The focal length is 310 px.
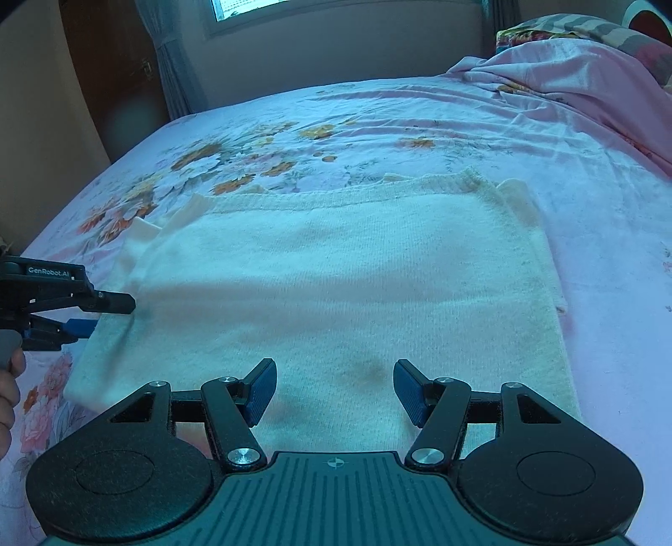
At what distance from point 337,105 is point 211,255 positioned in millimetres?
549

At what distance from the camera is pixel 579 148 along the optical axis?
1.149ft

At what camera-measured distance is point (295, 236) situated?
0.281m

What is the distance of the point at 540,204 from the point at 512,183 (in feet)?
0.141

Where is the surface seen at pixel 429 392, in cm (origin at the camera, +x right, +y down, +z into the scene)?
(3.0, 3.3, 9.4)

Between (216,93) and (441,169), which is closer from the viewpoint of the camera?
(441,169)

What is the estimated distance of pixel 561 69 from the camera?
0.400 m

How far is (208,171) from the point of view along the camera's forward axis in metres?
0.470

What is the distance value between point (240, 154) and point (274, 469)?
1.772 feet

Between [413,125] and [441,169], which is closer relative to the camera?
[441,169]

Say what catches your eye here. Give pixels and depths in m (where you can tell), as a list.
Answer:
- bunched pink blanket (566, 71)
- floral pink bedsheet (420, 126): 0.457 m
- cream knitted sweater (336, 260): 0.243 m
- wooden door (113, 63)

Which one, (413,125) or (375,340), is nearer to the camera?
(375,340)

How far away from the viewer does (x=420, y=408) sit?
9.5 centimetres

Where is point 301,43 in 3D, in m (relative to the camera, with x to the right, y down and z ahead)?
(-0.191, -1.367, 1.336)

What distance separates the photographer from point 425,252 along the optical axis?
9.07 inches

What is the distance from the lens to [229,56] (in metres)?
1.411

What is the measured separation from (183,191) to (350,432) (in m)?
0.438

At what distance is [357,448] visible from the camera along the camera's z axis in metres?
0.148
